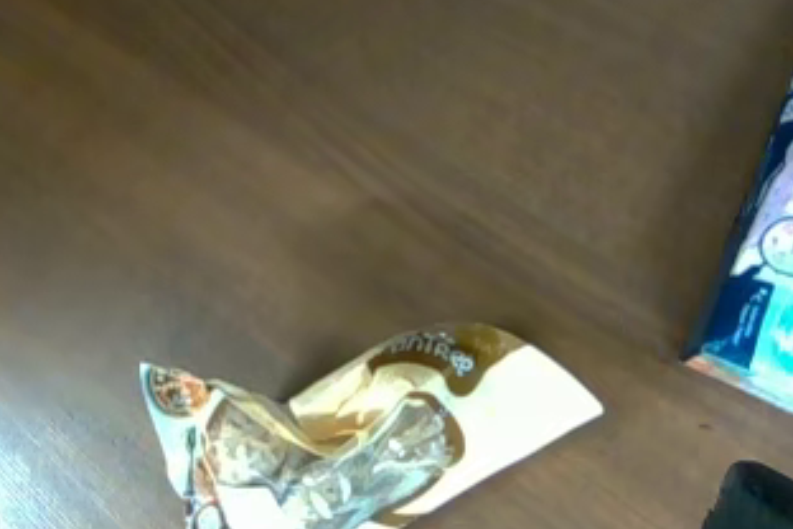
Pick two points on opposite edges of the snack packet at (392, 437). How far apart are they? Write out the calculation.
Actual size ≈ 19.9 cm
Endpoints: (183, 500), (577, 382)
Apparent size = √((577 − 183)² + (500 − 382)²) = 411 px
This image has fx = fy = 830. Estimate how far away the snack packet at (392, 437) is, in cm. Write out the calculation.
Distance from the camera = focal length × actual size / apparent size = 830 × 19.9 / 411 = 40.2 cm
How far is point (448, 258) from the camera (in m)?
0.453
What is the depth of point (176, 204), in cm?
49.9
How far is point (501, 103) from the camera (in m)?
0.472
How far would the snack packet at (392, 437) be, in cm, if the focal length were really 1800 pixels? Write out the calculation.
Distance from the camera = focal length × actual size / apparent size = 1800 × 19.9 / 411 = 87.2 cm
